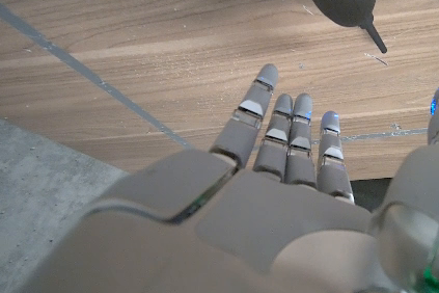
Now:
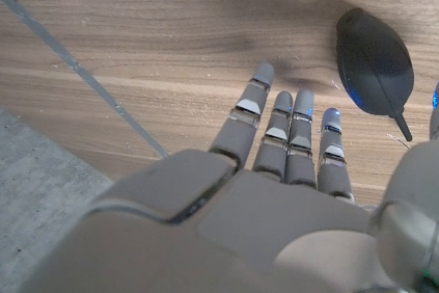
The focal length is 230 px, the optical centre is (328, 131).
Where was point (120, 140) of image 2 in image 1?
[114, 121]
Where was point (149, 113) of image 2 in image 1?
[136, 84]
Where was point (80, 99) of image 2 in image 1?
[63, 83]
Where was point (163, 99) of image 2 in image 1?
[146, 64]
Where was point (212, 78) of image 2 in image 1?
[188, 29]
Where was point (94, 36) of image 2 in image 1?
[61, 7]
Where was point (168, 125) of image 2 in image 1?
[157, 92]
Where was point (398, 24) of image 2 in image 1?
out of view
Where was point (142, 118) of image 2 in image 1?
[130, 91]
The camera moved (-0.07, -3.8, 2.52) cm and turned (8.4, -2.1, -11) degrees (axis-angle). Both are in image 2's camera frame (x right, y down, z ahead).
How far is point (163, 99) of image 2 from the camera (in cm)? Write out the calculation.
In image 1: (146, 64)
Lens distortion: small, but non-square pixels can throw off triangulation
Depth ≈ 27.7 cm
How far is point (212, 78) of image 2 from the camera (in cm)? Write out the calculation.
In image 1: (188, 29)
Lens distortion: small, but non-square pixels can throw off triangulation
Depth ≈ 24.0 cm
